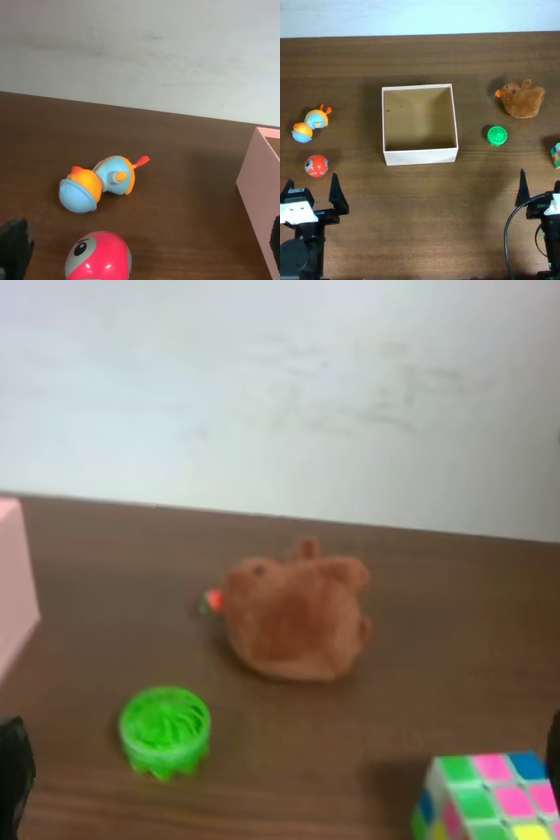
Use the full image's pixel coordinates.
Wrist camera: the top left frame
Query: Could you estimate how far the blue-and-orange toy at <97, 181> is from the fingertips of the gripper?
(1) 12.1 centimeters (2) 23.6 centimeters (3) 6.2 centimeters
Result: (2)
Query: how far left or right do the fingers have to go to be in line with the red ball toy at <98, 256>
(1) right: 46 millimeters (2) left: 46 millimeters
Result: (2)
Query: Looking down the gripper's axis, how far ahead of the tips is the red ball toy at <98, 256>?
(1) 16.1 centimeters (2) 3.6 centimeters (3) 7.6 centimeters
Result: (3)
